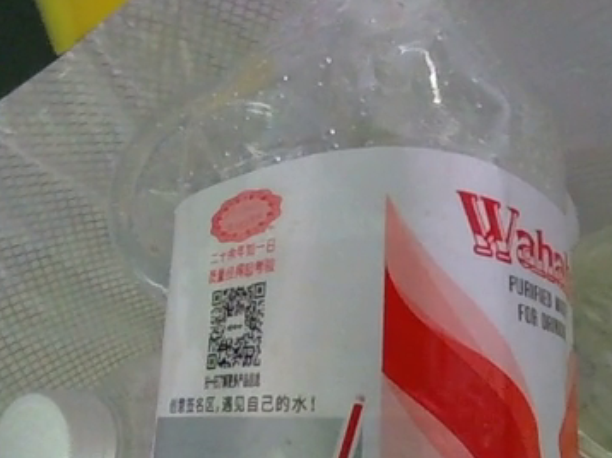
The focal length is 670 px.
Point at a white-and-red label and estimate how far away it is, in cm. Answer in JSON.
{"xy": [368, 373], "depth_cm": 8.4}
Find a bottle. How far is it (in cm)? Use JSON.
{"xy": [349, 219], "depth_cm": 8.8}
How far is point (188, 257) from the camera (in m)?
0.10
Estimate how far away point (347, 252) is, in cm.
8.7
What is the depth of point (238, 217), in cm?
9.5
